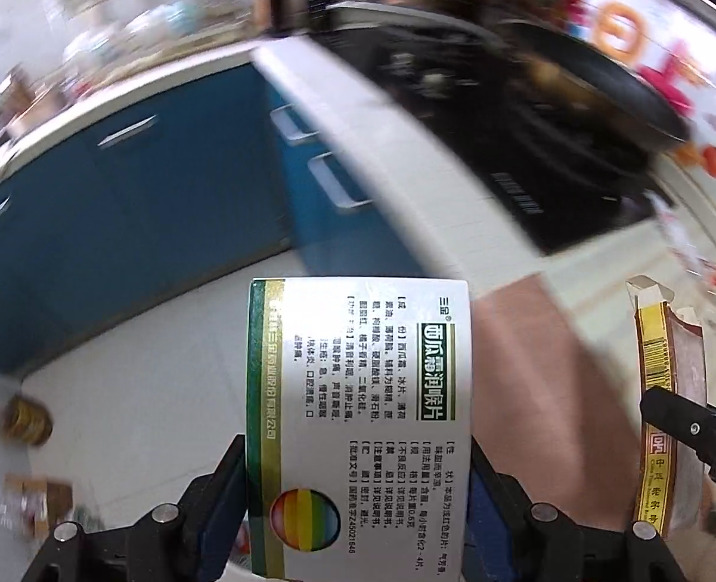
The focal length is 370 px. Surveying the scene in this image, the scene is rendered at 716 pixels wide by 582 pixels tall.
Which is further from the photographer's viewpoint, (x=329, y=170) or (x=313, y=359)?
(x=329, y=170)

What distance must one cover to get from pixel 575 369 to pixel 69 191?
1011mm

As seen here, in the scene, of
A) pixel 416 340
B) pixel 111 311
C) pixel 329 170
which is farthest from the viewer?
pixel 111 311

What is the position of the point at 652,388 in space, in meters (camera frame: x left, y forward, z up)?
(-0.139, 0.126, -0.039)

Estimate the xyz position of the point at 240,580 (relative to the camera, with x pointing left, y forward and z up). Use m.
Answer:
(0.322, 0.721, -0.765)

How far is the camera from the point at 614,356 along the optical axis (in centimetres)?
28.3

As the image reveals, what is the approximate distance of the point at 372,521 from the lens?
8.6cm

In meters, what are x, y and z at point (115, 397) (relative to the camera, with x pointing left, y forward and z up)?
(0.810, 0.990, -0.325)

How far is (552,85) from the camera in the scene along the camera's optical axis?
1.084 ft

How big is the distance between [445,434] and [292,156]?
75.6 cm

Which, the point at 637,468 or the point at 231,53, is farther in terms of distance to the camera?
the point at 231,53

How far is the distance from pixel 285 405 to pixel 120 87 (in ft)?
2.845

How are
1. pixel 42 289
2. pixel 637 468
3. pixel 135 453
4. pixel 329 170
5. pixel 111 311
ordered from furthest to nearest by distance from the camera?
pixel 111 311 > pixel 135 453 > pixel 42 289 > pixel 329 170 > pixel 637 468

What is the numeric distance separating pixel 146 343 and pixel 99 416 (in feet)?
1.015

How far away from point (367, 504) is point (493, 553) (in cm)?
3.8

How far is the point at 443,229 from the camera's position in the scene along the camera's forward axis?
35.3cm

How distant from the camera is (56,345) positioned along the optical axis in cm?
98.7

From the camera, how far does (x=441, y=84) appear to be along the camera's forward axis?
0.474 meters

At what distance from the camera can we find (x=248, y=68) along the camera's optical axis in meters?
0.690

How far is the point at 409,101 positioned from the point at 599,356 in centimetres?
42.9

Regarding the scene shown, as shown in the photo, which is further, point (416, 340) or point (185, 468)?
point (185, 468)

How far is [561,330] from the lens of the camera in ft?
0.969

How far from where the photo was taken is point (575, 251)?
0.345 m
